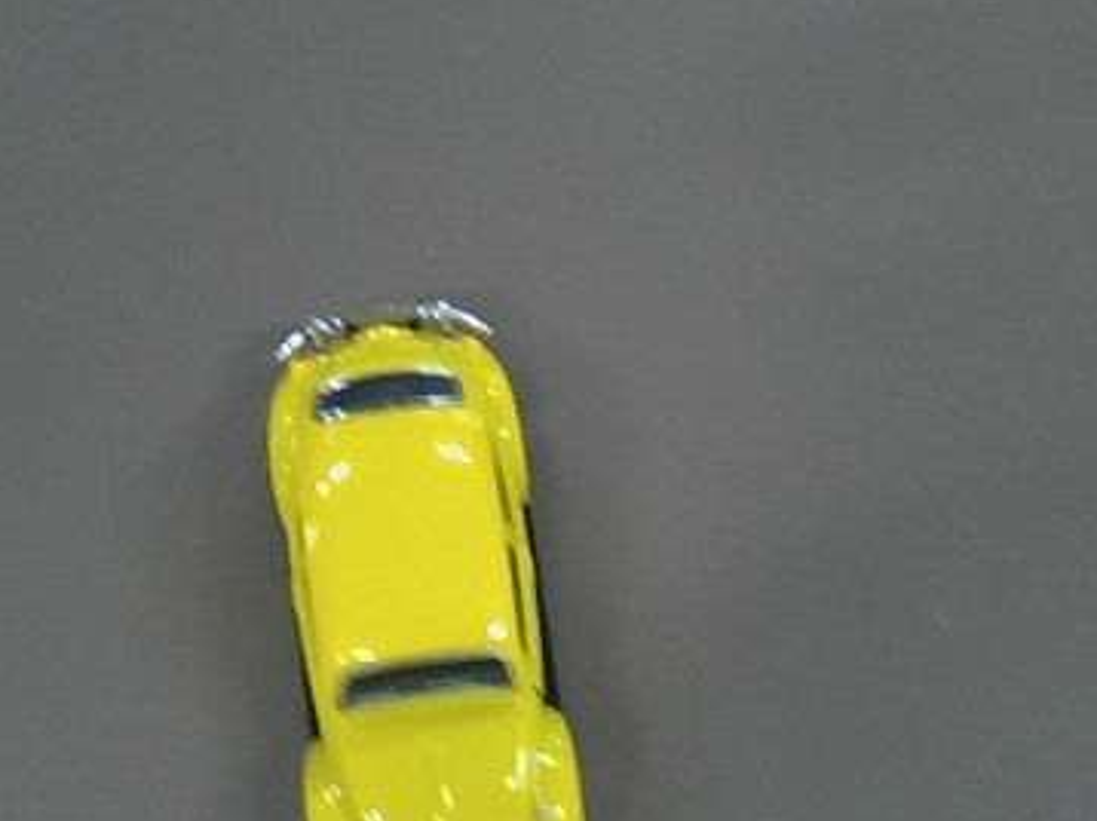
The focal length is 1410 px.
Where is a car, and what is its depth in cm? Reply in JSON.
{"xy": [439, 776], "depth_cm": 23.3}
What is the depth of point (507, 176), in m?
0.294
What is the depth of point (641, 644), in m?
0.271
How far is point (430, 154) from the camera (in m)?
0.295
